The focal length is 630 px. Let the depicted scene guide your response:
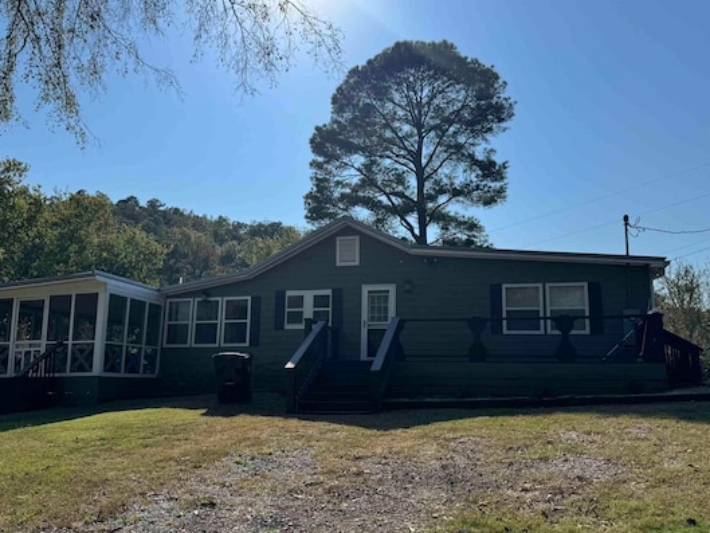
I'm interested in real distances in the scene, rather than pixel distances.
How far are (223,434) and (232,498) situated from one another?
10.2ft

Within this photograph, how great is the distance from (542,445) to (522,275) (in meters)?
7.82

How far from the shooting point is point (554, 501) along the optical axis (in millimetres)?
4920

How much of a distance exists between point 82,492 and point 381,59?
2463cm

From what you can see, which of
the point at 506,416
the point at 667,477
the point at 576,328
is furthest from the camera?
the point at 576,328

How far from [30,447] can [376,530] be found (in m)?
5.71

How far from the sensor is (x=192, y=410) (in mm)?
11793

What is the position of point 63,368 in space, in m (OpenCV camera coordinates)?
(-7.26, 2.54, 15.47)

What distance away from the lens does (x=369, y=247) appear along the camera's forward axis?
50.5 feet

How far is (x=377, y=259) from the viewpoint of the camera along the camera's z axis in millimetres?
15295

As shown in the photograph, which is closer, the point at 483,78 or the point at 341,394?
the point at 341,394

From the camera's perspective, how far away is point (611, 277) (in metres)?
13.9

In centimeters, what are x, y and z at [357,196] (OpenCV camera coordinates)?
(12, -307, 2779)

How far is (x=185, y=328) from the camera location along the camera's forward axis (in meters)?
17.1

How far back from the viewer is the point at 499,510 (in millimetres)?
4796

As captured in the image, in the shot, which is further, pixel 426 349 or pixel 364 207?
pixel 364 207

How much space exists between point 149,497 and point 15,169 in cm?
2411

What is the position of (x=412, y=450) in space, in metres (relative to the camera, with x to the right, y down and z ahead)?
(0.66, 2.11, 7.15)

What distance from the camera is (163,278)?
158ft

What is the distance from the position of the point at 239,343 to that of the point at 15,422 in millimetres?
5806

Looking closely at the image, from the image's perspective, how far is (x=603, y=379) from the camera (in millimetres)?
11623

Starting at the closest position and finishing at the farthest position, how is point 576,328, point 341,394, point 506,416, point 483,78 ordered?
1. point 506,416
2. point 341,394
3. point 576,328
4. point 483,78

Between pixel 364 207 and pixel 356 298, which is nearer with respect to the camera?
pixel 356 298
